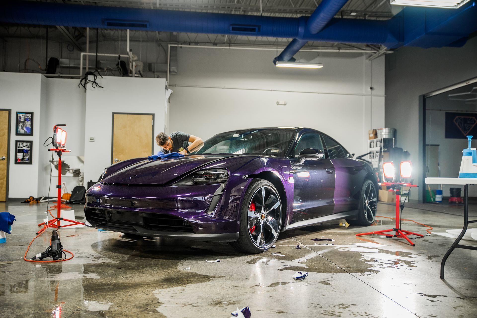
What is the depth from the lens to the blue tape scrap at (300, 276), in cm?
250.6
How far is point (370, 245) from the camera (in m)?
3.777
